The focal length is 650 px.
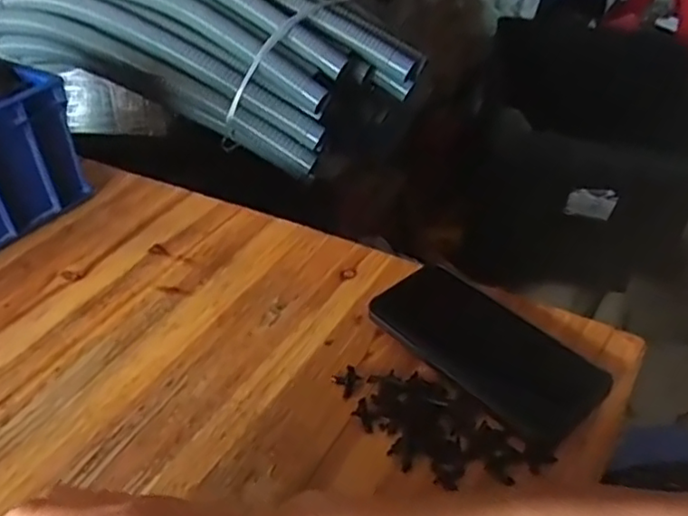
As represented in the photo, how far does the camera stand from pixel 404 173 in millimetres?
1356

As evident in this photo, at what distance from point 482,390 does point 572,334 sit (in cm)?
9.4

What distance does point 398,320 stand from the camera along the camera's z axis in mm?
483

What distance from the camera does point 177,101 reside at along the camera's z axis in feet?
2.664

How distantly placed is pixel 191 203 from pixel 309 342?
233 millimetres

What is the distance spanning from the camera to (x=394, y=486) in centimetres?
39.1

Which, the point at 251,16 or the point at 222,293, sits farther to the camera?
the point at 251,16

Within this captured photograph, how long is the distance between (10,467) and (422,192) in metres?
1.095

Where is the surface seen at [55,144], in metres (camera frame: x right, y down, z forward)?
(-0.272, -0.107, 0.616)

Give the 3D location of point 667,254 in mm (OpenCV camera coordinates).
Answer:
(576, -6, 1160)

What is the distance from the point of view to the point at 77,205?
0.667 m

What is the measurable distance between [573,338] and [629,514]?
18.0 centimetres

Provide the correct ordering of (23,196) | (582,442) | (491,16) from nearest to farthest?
(582,442) → (23,196) → (491,16)

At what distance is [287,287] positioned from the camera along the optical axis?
0.532 meters

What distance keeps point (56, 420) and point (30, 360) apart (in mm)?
69

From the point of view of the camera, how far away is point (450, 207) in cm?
150.7

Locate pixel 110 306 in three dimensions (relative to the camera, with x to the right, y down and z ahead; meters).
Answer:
(-0.191, 0.040, 0.536)

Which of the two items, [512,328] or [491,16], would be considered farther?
[491,16]

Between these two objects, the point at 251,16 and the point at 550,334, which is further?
the point at 251,16

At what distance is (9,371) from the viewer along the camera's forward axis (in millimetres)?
485

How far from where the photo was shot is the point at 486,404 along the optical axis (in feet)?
1.391

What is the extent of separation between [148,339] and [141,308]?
40mm

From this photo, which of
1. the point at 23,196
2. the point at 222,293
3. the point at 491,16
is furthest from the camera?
the point at 491,16
